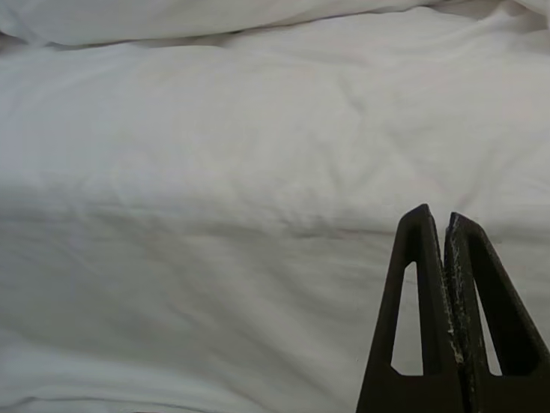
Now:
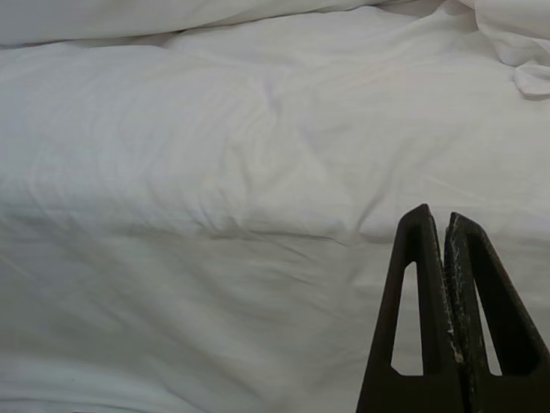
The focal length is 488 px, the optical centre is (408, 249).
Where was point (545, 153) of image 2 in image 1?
out of view
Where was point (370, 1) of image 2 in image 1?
[423, 2]
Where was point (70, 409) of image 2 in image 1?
[133, 409]
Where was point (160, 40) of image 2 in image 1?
[218, 40]
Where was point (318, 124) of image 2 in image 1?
[403, 123]
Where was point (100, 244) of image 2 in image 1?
[182, 244]
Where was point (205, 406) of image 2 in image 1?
[272, 406]
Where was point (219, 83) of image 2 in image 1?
[294, 83]
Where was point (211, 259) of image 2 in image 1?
[295, 258]
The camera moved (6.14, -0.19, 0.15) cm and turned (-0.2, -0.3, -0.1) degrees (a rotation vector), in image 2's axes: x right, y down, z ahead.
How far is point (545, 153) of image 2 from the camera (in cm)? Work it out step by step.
Same point in image 1: out of view, so can't triangulate
Depth ≈ 32.0 cm
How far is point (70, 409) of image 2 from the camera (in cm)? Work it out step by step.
Same point in image 1: (133, 409)
Lens distortion: small
Corrected for the turn = (133, 409) rotated by (0.2, 0.3, 0.1) degrees = (136, 406)
Shift in x = 136 - 70 = 66 px
Pixels from centre = 136 - 408 = -272 px
Depth = (focal length * move right - pixels from centre * move ahead) / shift = (488 * 6.14 - (-272) * 0.15) / 66 = (2996.32 - (-40.8)) / 66 = 3037.12 / 66 = 46.0 cm
